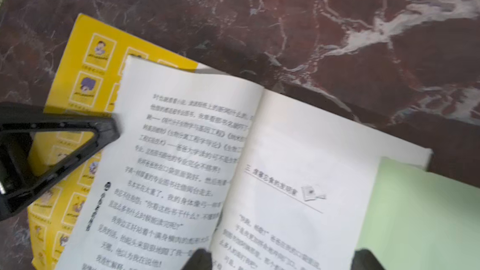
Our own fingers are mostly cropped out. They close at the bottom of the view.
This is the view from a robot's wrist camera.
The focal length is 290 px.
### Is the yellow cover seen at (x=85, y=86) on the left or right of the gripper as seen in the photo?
Left

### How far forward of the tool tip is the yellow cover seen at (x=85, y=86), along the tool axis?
5.1 inches

